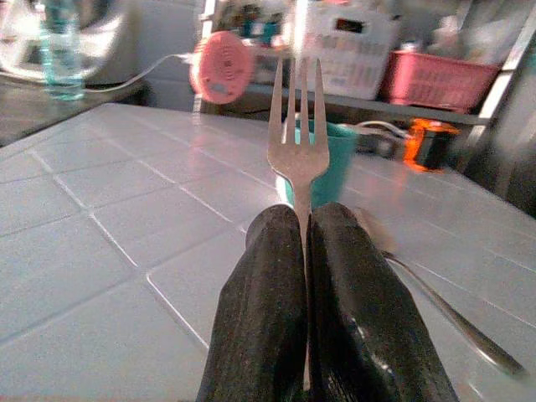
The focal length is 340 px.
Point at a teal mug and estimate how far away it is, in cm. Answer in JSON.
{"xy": [327, 188], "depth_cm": 36.0}
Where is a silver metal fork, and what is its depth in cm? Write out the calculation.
Position in the image: (300, 161)
Opposite edges: (267, 154), (328, 154)
Apparent size = 328 − 267 = 61 px
True size ≈ 2.4 cm
Depth = focal length × true size / apparent size = 340 × 2.4 / 61 = 13.4 cm
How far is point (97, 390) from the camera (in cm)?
16.1
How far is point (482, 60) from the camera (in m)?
0.84
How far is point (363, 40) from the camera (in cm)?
75.5
